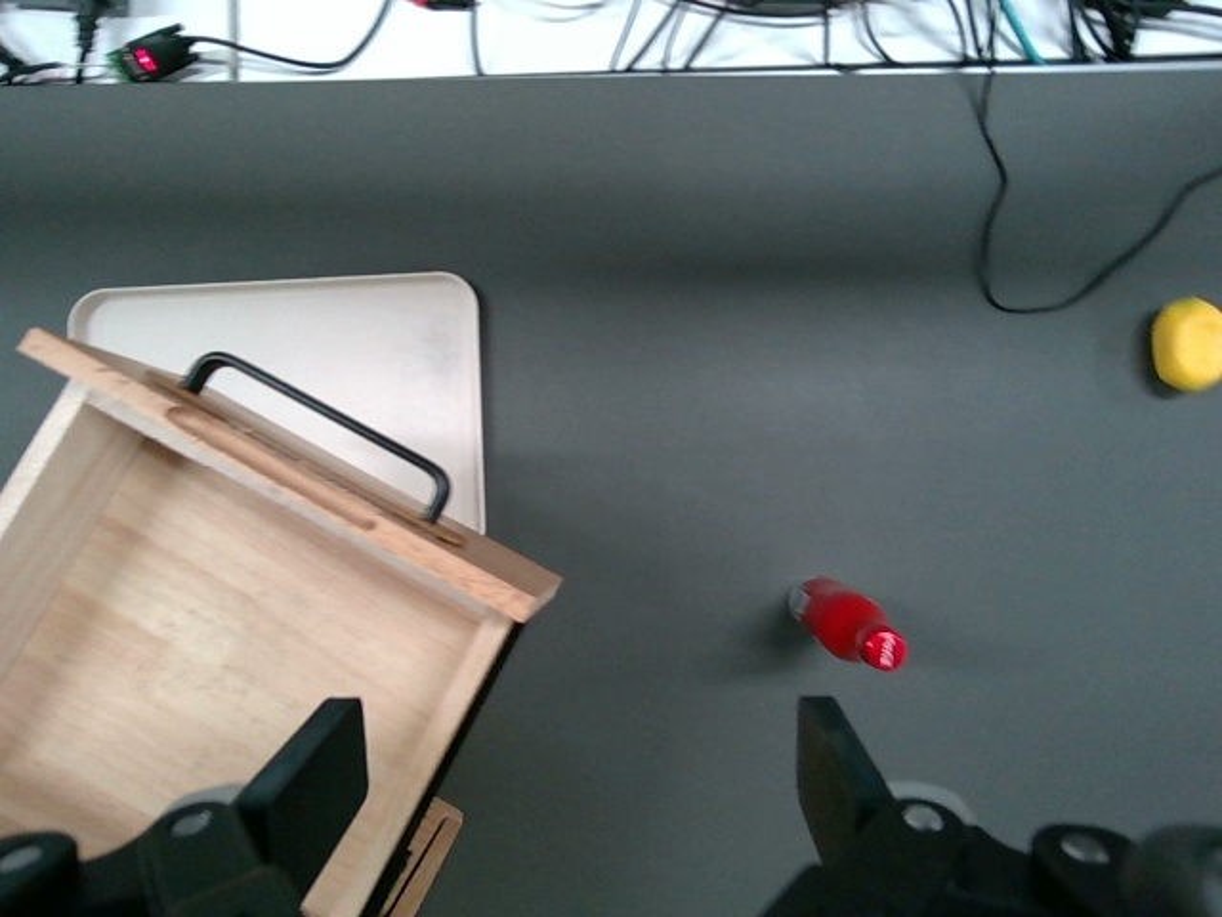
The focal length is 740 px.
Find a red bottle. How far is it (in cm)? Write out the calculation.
Location: (846, 621)
Edge pixels: (826, 647), (871, 603)
Apparent size = sqrt((871 - 826)**2 + (647 - 603)**2) = 63 px
Actual size ~ 4.6 cm
Distance from the camera = focal length * actual size / apparent size = 740 * 4.6 / 63 = 54.0 cm
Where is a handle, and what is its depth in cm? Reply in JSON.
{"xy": [214, 362], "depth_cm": 41.5}
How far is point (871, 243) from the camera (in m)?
0.678
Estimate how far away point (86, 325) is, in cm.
68.3
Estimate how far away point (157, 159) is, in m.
0.685
